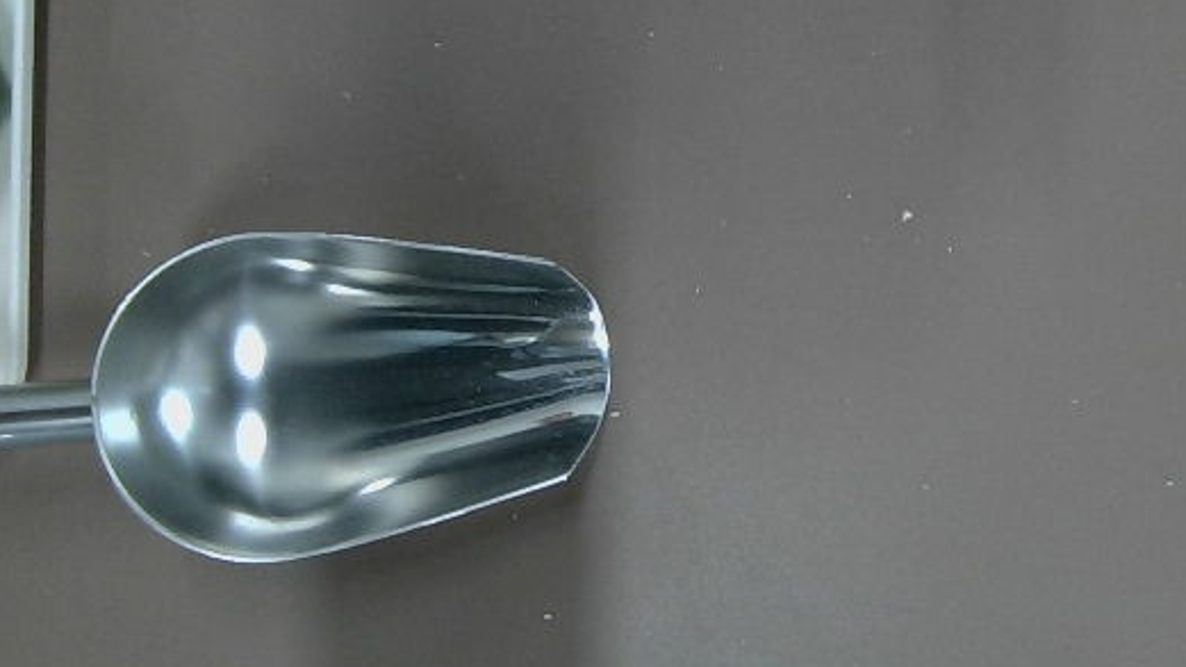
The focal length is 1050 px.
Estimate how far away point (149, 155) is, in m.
0.35
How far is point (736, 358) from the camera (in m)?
0.34
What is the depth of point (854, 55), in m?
0.33
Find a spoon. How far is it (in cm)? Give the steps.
Position in the image: (303, 394)
Opposite edges: (285, 235), (285, 558)
Size in the image = 558 - 235 = 323 px
Real size ≈ 9.6 cm
Depth = focal length × real size / size in the image = 1050 × 9.6 / 323 = 31.2 cm
